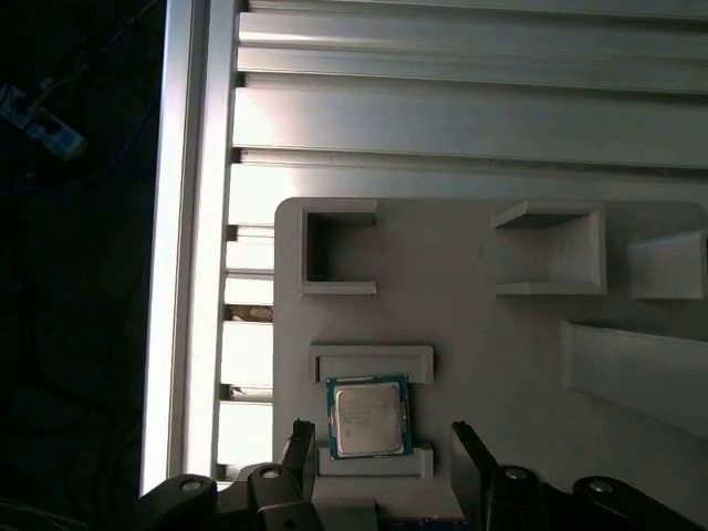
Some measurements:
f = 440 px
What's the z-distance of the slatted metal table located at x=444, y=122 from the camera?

224 mm.

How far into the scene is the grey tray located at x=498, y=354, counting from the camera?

213 mm.

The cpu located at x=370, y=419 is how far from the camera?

197 mm.

